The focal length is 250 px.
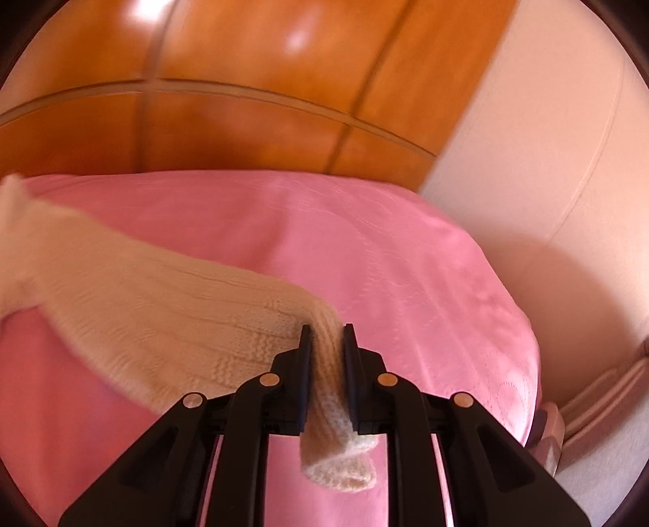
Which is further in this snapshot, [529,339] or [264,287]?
[529,339]

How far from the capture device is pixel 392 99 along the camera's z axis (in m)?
0.46

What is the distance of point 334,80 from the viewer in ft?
1.23

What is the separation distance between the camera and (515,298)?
0.54m

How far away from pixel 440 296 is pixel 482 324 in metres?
0.09

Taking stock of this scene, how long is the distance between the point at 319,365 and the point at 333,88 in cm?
48.8

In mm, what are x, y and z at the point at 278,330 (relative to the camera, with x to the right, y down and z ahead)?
(-30, 39, 155)

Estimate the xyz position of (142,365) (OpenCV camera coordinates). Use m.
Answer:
(-0.117, 0.061, 0.119)

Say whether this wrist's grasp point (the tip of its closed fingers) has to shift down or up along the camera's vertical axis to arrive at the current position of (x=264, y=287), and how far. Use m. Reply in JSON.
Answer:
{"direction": "up", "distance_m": 0.023}

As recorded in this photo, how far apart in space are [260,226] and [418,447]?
269 mm

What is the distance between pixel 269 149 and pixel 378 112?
0.26m

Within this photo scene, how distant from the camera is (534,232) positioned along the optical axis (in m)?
0.47

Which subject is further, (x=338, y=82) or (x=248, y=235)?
(x=338, y=82)

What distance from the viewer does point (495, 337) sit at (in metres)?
0.30

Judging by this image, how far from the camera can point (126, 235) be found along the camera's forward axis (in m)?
0.18

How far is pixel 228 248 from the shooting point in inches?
9.36

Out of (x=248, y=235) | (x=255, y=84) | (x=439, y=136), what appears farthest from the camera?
(x=439, y=136)

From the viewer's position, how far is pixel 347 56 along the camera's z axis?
340 mm

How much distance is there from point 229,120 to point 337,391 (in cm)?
43.5

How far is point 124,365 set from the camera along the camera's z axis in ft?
0.37

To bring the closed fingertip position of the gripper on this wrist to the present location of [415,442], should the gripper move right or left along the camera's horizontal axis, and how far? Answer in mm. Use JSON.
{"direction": "right", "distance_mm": 22}

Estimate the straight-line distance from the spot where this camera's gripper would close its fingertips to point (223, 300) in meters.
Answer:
0.08

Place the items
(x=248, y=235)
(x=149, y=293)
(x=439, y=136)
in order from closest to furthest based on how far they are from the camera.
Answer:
(x=149, y=293) → (x=248, y=235) → (x=439, y=136)

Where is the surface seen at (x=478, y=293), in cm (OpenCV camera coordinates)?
(27.3, 4.2, 37.8)

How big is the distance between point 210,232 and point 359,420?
237 mm

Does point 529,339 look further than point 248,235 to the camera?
Yes

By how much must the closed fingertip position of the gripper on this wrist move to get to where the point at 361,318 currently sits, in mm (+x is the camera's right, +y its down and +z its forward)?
(35, 10, 108)
